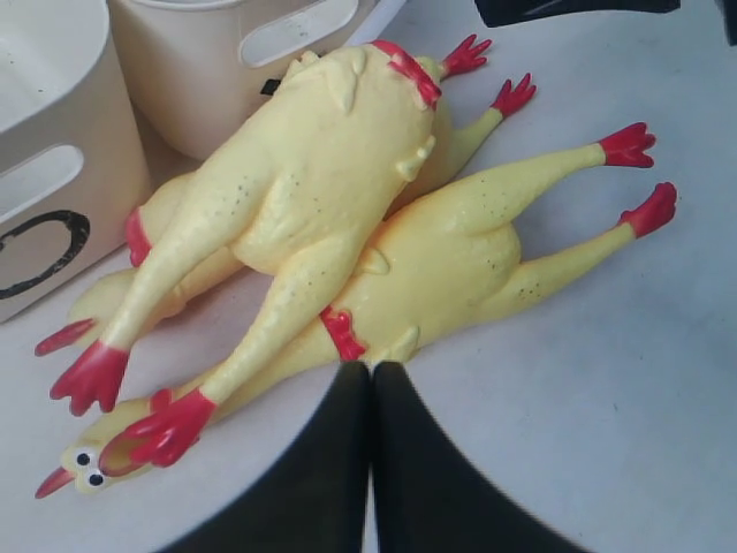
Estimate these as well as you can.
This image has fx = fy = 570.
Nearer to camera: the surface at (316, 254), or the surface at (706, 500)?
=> That's the surface at (316, 254).
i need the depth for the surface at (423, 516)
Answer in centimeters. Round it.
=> Somewhere near 7 cm.
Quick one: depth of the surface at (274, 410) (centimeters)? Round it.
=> It's roughly 32 cm from the lens.
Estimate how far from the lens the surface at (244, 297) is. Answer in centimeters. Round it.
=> Its depth is about 35 cm.
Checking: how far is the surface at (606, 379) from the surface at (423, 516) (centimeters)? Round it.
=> Just about 33 cm.
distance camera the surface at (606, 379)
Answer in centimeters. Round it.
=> Close to 36 cm.
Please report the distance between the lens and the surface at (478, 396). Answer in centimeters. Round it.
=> Roughly 34 cm.
